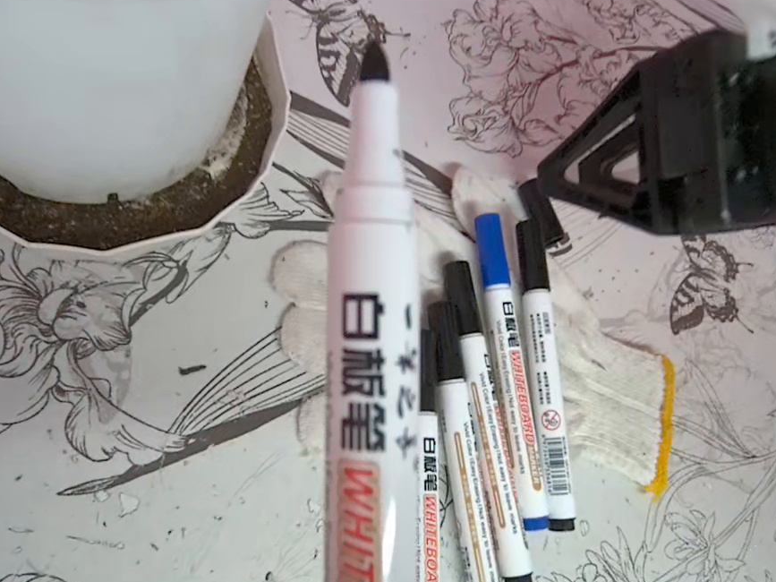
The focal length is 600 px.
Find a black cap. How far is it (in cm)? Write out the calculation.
Pixel: (534, 266)
Endpoints: (528, 219), (536, 290)
Span in pixels = sqrt((536 - 528)^2 + (290 - 219)^2) = 71 px
Actual span ≈ 3.4 cm
Distance = focal length * actual span / span in pixels = 600 * 3.4 / 71 = 28.7 cm
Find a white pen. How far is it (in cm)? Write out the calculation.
Pixel: (373, 239)
Endpoints: (328, 444), (416, 445)
Span in pixels = sqrt((416 - 328)^2 + (445 - 444)^2) = 88 px
Actual span ≈ 1.2 cm
Distance = focal length * actual span / span in pixels = 600 * 1.2 / 88 = 8.2 cm
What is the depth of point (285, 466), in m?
0.248
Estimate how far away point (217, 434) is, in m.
0.242
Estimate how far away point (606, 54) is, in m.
0.403
